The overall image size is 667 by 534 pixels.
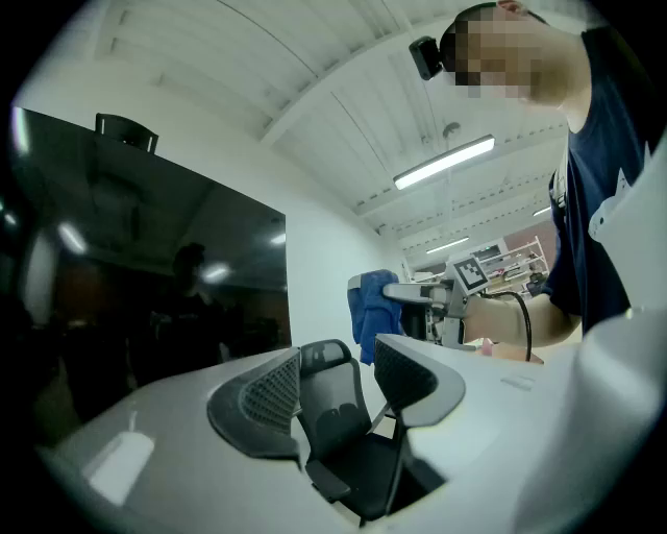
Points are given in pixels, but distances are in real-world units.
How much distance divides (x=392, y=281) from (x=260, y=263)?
14.63 inches

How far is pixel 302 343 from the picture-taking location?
0.96m

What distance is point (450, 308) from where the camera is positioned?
20.7 centimetres

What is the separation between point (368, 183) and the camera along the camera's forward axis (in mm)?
1985

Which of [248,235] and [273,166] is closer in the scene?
[248,235]

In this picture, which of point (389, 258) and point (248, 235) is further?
point (389, 258)

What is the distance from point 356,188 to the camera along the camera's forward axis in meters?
2.06

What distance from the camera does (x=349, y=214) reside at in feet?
7.25

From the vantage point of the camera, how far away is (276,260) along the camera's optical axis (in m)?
0.50

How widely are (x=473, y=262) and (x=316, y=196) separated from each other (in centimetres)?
164.2

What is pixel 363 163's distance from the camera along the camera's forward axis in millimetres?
1661

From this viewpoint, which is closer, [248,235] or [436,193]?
[248,235]

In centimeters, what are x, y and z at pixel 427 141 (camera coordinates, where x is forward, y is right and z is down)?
(135.2, 103.9, -139.0)

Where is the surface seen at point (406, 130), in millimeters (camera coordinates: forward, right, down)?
(1251, 736, -1382)

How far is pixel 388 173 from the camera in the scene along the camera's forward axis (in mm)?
1844

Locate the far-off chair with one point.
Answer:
(331, 408)

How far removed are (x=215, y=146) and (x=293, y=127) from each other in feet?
2.45

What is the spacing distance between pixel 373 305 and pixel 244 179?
1.17 metres
